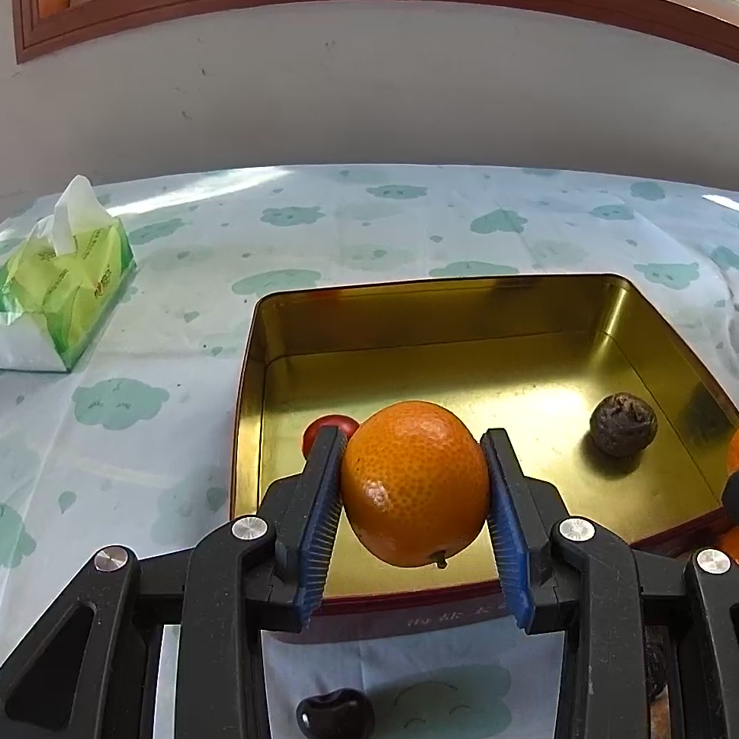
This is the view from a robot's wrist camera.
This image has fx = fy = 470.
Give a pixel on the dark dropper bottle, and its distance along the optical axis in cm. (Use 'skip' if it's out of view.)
skip
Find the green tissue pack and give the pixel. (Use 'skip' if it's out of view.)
(53,298)
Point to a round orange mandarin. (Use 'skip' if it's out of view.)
(414,481)
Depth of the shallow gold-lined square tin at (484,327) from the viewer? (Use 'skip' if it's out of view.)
about 30.3 cm
